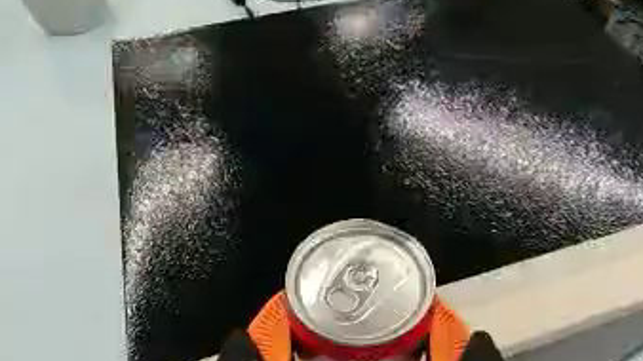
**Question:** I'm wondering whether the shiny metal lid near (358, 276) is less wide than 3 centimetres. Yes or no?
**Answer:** no

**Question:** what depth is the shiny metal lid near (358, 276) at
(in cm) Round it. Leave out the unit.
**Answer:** 18

